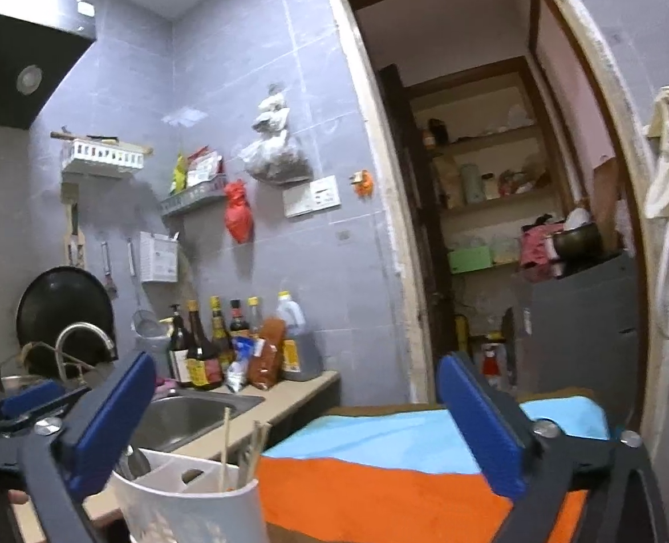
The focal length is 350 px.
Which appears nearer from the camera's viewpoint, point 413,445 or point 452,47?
point 413,445

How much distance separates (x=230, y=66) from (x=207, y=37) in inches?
9.63

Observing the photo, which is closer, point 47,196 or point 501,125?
point 47,196

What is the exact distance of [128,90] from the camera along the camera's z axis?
40.06 inches

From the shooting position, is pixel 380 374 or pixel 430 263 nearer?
pixel 380 374

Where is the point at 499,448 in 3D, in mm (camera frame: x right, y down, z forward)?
(47, 49, 80)

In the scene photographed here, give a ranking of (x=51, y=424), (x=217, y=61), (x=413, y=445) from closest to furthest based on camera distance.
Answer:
1. (x=51, y=424)
2. (x=413, y=445)
3. (x=217, y=61)

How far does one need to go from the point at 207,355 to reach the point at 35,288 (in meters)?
0.53

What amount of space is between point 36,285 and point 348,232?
0.86 meters

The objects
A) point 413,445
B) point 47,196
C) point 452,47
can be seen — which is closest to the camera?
point 413,445

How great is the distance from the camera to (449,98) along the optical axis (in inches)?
80.09

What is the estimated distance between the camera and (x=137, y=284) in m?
1.01

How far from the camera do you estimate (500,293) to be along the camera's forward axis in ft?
6.41

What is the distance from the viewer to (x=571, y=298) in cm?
101.9

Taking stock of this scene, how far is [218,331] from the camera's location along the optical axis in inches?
41.19

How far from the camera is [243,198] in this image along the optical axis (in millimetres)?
1060

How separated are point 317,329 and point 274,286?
19.2cm

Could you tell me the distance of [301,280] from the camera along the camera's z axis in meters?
1.03

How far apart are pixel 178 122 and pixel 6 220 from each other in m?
0.81

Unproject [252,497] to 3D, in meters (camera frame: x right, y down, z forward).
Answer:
(-0.062, 0.189, 0.241)

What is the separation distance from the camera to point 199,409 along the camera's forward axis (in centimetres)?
87.0

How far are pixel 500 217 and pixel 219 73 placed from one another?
1.75m

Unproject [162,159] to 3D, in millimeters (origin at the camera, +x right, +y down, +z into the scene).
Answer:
(-642, -420, 1158)
